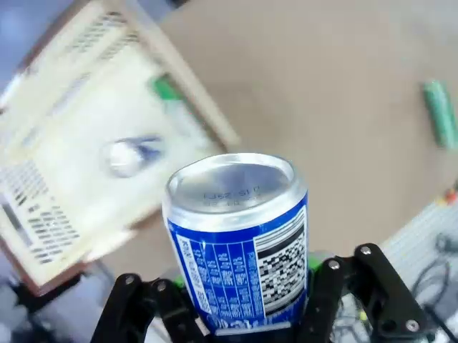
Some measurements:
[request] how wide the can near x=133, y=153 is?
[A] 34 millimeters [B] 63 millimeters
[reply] B
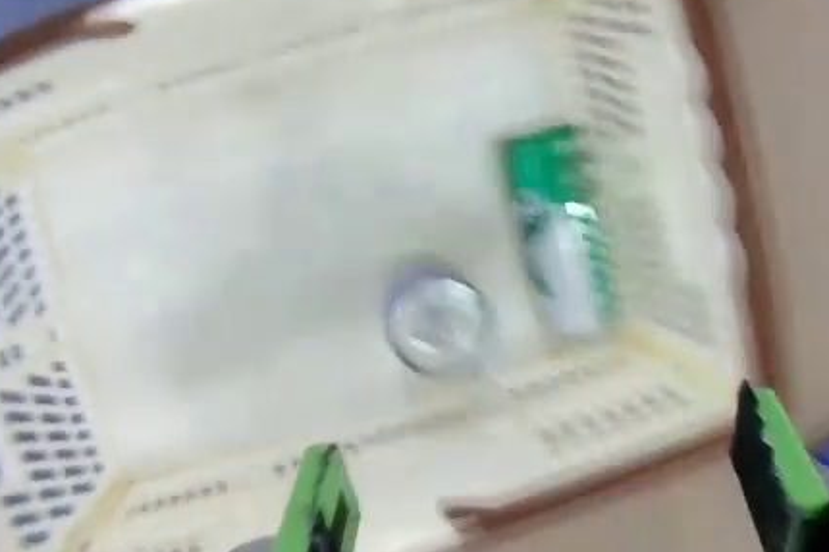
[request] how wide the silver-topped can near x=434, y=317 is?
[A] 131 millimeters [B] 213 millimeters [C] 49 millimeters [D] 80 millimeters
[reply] C
